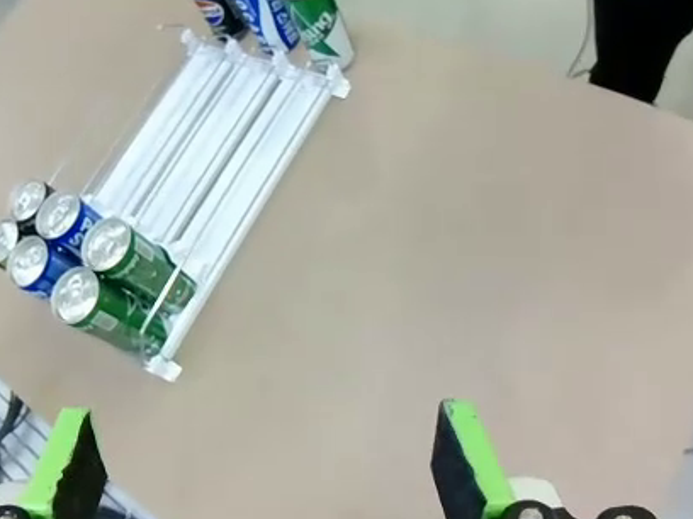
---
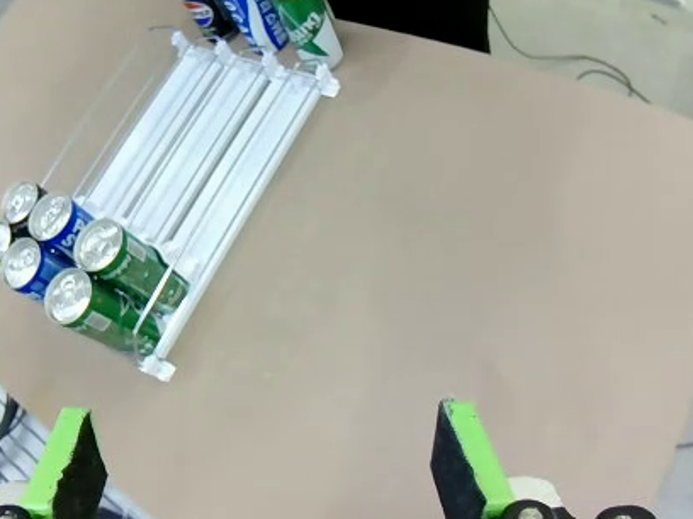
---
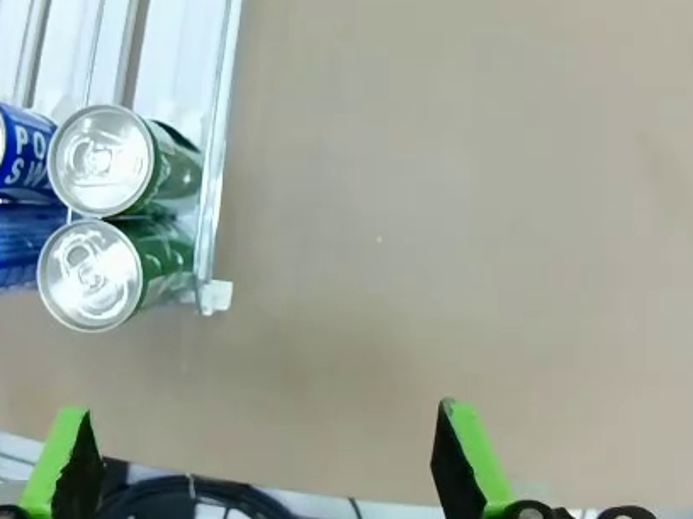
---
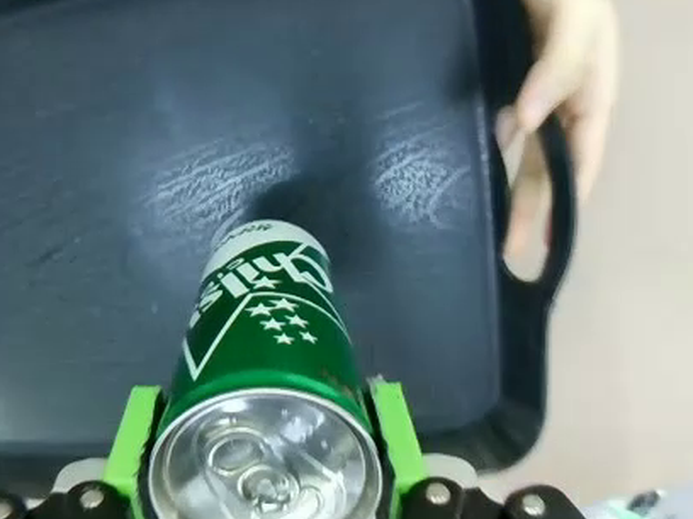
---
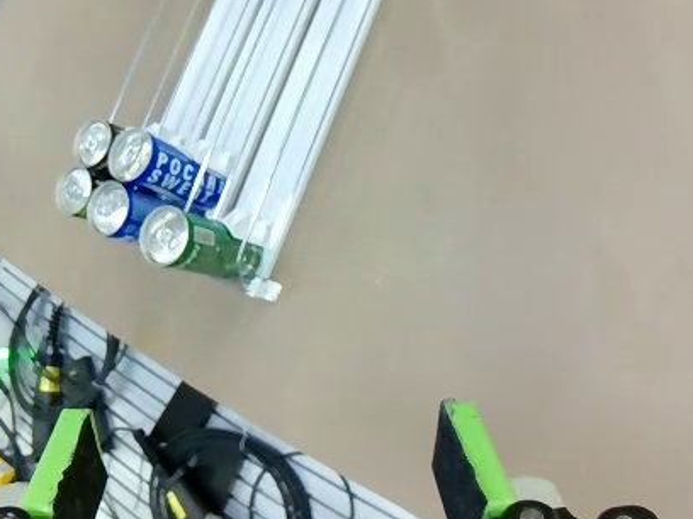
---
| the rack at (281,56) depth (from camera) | 26in |
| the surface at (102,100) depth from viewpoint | 30in |
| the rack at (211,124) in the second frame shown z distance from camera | 28in |
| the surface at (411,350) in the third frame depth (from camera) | 16in |
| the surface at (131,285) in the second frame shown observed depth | 21in |
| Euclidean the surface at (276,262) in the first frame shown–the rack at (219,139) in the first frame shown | 7in |
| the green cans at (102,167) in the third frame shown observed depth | 10in |
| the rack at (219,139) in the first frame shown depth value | 27in |
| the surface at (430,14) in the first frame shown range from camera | 72in |
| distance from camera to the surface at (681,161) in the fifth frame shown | 19in |
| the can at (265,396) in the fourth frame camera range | 4in |
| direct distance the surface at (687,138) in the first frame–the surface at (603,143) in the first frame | 4in |
